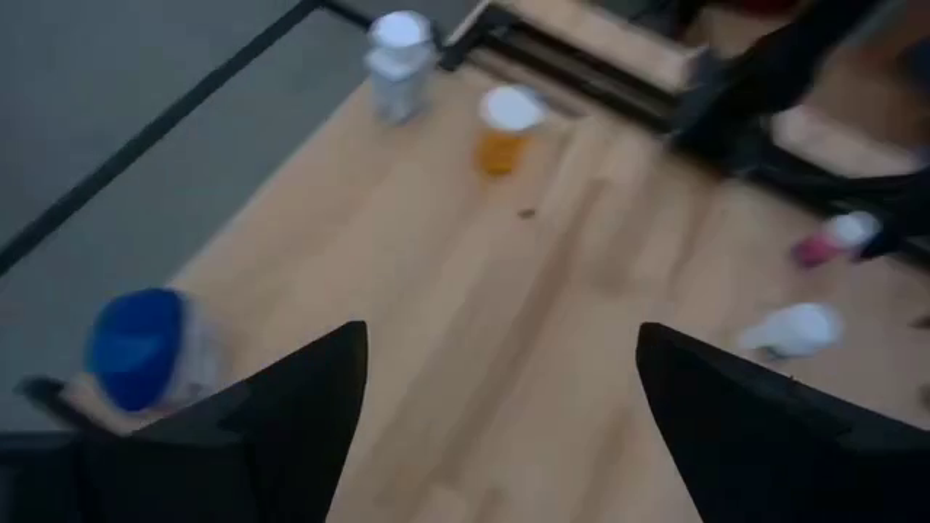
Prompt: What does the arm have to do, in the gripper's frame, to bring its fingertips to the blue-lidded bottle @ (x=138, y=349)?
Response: 17.9cm left, 6.6cm down and 11.2cm forward.

